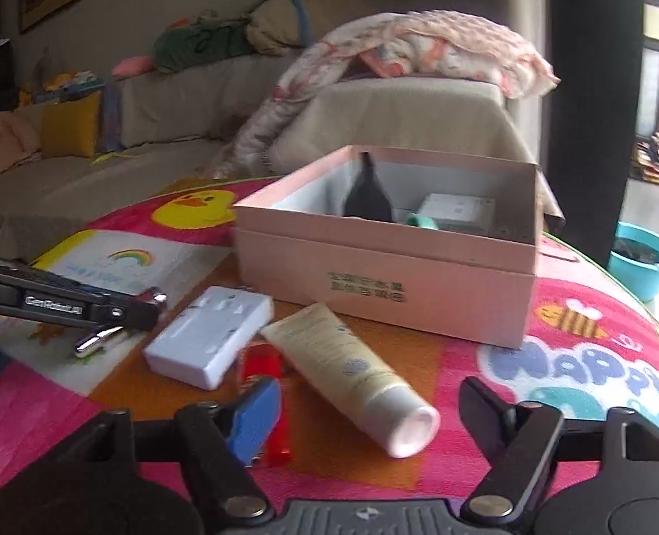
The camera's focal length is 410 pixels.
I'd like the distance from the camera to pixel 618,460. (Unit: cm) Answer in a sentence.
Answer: The distance between the lens and pixel 618,460 is 6 cm.
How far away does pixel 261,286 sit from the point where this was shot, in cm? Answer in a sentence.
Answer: Measured from the camera, pixel 261,286 is 30 cm away.
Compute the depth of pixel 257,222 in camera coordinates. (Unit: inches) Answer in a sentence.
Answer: Pixel 257,222 sits 11 in from the camera.
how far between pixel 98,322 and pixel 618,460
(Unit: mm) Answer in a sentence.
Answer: The vector from pixel 98,322 to pixel 618,460 has a length of 240 mm.
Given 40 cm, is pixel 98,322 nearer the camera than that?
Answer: Yes.
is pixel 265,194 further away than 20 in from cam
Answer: No.
